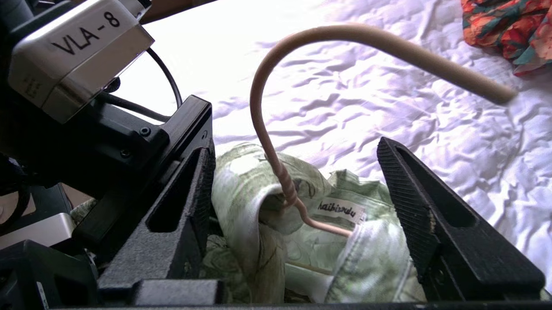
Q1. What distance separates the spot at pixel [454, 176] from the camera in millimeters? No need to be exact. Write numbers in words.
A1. Five hundred sixty-one millimetres.

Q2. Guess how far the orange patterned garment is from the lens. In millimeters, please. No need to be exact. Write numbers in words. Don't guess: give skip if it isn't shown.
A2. Six hundred forty-three millimetres.

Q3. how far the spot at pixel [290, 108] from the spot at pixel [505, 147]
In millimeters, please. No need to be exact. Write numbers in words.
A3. Four hundred seventy-six millimetres.

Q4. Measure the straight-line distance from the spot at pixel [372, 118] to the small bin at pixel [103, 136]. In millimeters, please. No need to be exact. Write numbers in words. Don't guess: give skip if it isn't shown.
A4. skip

